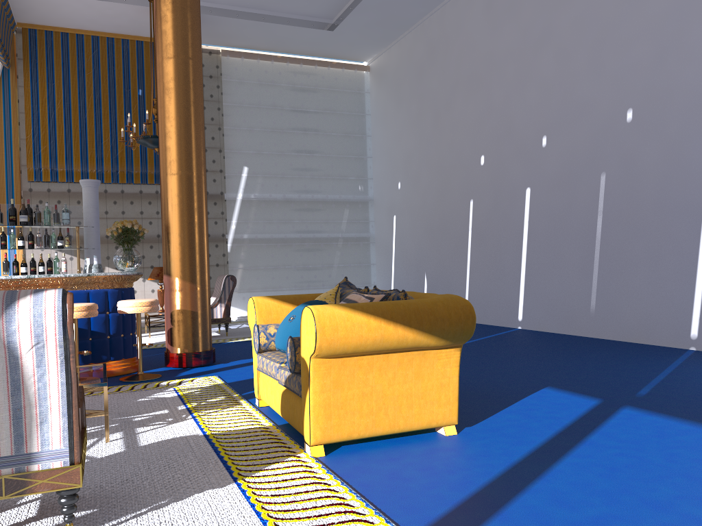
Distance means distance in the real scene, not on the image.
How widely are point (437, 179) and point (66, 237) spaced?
6792 millimetres

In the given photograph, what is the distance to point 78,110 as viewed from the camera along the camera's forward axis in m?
11.8

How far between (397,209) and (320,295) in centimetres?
894

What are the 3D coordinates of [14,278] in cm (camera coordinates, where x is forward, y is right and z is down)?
(562, -323, 8)

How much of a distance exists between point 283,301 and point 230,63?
974cm

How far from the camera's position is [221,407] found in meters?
4.60

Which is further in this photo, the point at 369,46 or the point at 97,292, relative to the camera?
the point at 369,46

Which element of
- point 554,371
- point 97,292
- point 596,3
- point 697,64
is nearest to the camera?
point 554,371

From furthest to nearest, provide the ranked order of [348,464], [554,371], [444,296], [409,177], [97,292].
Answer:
[409,177]
[97,292]
[554,371]
[444,296]
[348,464]

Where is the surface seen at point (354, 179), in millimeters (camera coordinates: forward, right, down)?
(14093, -217, -2096)

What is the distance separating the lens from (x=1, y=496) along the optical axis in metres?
2.19

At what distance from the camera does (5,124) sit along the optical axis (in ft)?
37.4

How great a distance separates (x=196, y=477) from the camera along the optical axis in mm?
3040

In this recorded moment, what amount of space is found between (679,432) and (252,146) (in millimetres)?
11093

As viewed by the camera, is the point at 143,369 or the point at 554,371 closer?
the point at 554,371

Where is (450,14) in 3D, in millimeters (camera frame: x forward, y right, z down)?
(10989, 1551, -4608)

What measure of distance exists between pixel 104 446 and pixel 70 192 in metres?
9.56

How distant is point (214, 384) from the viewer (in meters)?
5.54

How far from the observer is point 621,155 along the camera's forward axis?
24.6ft

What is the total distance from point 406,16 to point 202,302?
25.3 feet

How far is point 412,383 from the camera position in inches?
139

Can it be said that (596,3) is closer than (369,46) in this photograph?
Yes

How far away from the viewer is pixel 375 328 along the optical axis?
10.7 ft
